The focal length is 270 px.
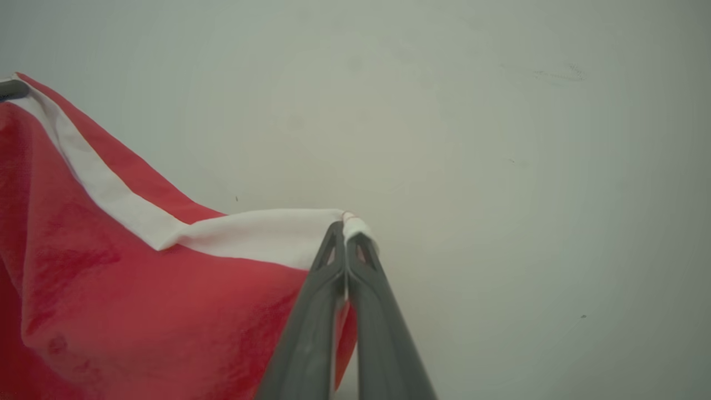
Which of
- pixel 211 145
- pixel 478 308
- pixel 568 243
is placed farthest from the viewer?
pixel 211 145

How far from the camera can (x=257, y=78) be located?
0.487 m

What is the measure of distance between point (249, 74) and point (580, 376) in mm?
749

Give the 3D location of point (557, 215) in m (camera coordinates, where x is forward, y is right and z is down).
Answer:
(0.370, 0.279, -0.007)

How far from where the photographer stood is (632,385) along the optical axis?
384 mm

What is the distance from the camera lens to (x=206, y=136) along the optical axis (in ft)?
1.689

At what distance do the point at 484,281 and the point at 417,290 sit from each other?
10.3 cm

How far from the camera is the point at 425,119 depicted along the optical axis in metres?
0.469

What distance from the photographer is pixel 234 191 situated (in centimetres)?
50.9

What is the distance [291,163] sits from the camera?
47.6 centimetres

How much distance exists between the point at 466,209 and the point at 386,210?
119mm

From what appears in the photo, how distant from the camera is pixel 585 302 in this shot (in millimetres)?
377

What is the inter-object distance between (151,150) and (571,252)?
0.764 metres

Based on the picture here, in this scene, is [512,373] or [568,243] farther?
[512,373]

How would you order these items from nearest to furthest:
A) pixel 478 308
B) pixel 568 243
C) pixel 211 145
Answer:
1. pixel 568 243
2. pixel 478 308
3. pixel 211 145

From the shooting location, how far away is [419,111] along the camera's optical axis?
472 millimetres

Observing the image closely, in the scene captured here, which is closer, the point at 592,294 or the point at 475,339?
the point at 592,294

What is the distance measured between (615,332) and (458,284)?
227 mm

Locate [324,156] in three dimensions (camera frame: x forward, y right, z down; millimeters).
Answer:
(469, -56, -111)

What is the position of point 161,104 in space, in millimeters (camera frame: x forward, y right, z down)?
(535, -392, -232)

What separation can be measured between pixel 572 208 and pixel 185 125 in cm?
67.5

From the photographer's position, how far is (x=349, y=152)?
1.537 ft

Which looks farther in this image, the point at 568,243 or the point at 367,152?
the point at 367,152
